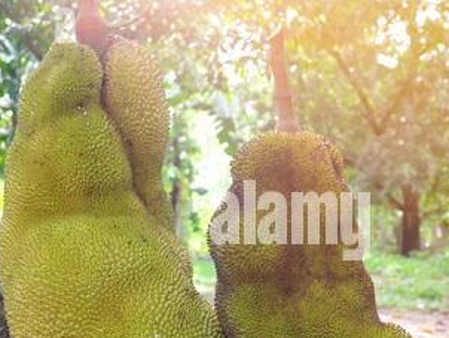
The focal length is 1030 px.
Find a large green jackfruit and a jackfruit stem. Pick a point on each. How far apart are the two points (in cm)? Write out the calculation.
Large green jackfruit: at (112, 264), depth ≈ 111.2 cm
Jackfruit stem: at (281, 85), depth ≈ 116.6 cm
Gap across the image ≈ 27.0 cm
Depth gap = 116.6 - 111.2 = 5.4 cm
Straight-line distance = √(gap across the image² + depth gap²) = √(27.0² + 5.4²) = 27.5 cm
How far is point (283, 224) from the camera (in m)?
1.113
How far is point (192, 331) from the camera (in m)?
1.101
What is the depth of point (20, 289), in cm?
113.8
